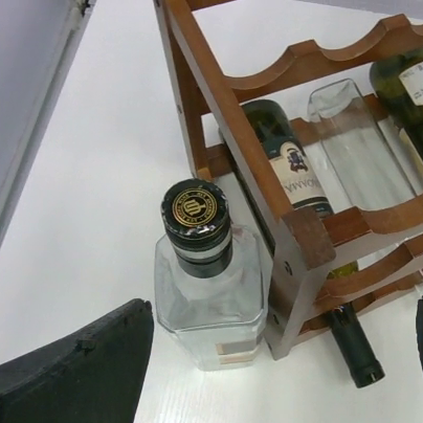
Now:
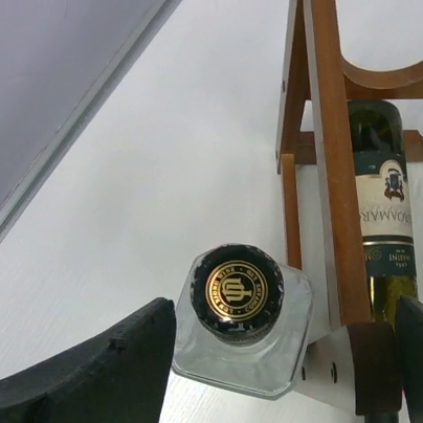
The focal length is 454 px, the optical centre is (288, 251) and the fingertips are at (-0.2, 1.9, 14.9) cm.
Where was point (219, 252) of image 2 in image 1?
[174, 188]
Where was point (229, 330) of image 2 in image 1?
[197, 234]
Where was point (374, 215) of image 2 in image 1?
[288, 188]
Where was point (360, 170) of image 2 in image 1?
[268, 156]
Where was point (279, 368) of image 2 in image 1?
[249, 297]
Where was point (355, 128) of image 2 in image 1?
[254, 125]
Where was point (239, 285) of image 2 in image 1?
[195, 203]
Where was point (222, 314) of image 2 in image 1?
[189, 224]
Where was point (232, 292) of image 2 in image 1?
[192, 209]
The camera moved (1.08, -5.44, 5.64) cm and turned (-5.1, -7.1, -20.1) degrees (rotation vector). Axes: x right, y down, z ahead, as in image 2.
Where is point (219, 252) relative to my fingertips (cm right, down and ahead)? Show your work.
Same point in image 1: (174, 188)
Lens distortion: small
Corrected for the turn = (174, 188) rotated by (5.1, 7.1, 20.1) degrees = (265, 123)
Disparity in y = 123 - 252 = -129 px
Pixels from centre = 123 - 251 = -128 px
Depth = (focal length · move down - pixels from centre · move ahead) / disparity = (454 · (-5.44) - (-128) · 5.64) / (-129) = (-2469.76 - (-721.92)) / (-129) = -1747.84 / (-129) = 13.5 cm
Right of the camera = (x - centre x) · depth / focal length = (219 - 288) · 13.5 / 454 = -2.1 cm
Down from the camera = (y - centre y) · depth / focal length = (252 - 251) · 13.5 / 454 = 0.0 cm
From the fingertips = (right, down, depth) - fingertips = (-2.1, 0.0, 13.5) - (-0.2, 1.9, 14.9) = (-1.9, -1.9, -1.4) cm
Is that point where the fingertips would close? no
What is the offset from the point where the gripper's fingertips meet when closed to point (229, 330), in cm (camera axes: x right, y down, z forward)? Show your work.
Same point in image 1: (197, 234)
Lens distortion: small
Corrected for the turn = (197, 234) rotated by (5.1, 7.1, 20.1) degrees = (271, 174)
Disparity in y = 174 - 330 = -156 px
Pixels from centre = 174 - 251 = -77 px
Depth = (focal length · move down - pixels from centre · move ahead) / disparity = (454 · (-5.44) - (-77) · 5.64) / (-156) = (-2469.76 - (-434.28)) / (-156) = -2035.48 / (-156) = 13.0 cm
Right of the camera = (x - centre x) · depth / focal length = (229 - 288) · 13.0 / 454 = -1.7 cm
Down from the camera = (y - centre y) · depth / focal length = (330 - 251) · 13.0 / 454 = 2.3 cm
From the fingertips = (right, down, depth) - fingertips = (-1.7, 2.3, 13.0) - (-0.2, 1.9, 14.9) = (-1.5, 0.4, -1.9) cm
Is that point where the fingertips would close? maybe
